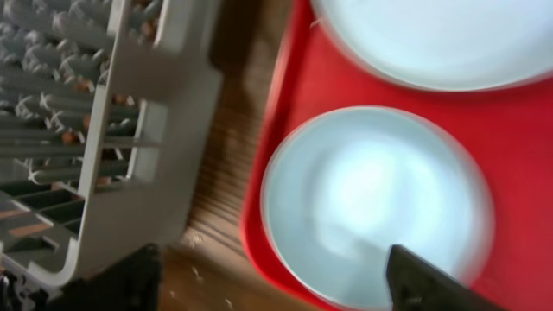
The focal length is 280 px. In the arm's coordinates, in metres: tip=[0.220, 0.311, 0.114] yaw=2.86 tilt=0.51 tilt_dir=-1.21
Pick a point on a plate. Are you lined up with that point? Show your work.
Plate: at (373, 181)
Going straight down, the gripper lands at: (325, 198)
Offset right in the picture: about 0.033 m
Offset up in the picture: about 0.014 m
Picture right, in the arm's axes = (cos(yaw), sin(yaw)) = (cos(2.86), sin(2.86)) = (-0.961, 0.278)
Picture up, in the arm's axes = (-sin(yaw), cos(yaw)) = (-0.278, -0.961)
Move = offset right * picture right + offset up * picture up = 0.033 * (-0.961, 0.278) + 0.014 * (-0.278, -0.961) = (-0.036, -0.004) m
Goal = tip + move = (0.220, 0.311) + (-0.036, -0.004) = (0.184, 0.307) m
Length of the move = sqrt((-0.036)^2 + (-0.004)^2) = 0.036 m
Lined up (within 0.02 m)? 0.036 >= 0.02, so no
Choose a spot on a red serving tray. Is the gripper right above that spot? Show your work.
Red serving tray: at (498, 121)
Going straight down, the gripper lands at: (325, 198)
Offset right in the picture: about 0.105 m
Offset up in the picture: about 0.053 m
Picture right, in the arm's axes = (cos(yaw), sin(yaw)) = (cos(2.86), sin(2.86)) = (-0.961, 0.278)
Picture up, in the arm's axes = (-sin(yaw), cos(yaw)) = (-0.278, -0.961)
Move = offset right * picture right + offset up * picture up = 0.105 * (-0.961, 0.278) + 0.053 * (-0.278, -0.961) = (-0.116, -0.022) m
Goal = tip + move = (0.220, 0.311) + (-0.116, -0.022) = (0.104, 0.289) m
Length of the move = sqrt((-0.116)^2 + (-0.022)^2) = 0.118 m
Lined up (within 0.02 m)? 0.118 >= 0.02, so no
